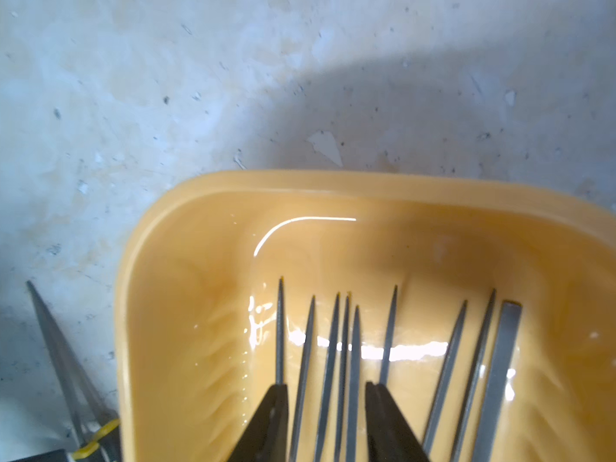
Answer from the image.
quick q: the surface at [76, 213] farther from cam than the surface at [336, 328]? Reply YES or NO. YES
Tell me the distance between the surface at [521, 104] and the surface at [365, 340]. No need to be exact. My estimate is 5in.
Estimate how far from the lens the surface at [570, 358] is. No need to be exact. That's 4in.
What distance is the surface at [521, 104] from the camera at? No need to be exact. It's 5in away.
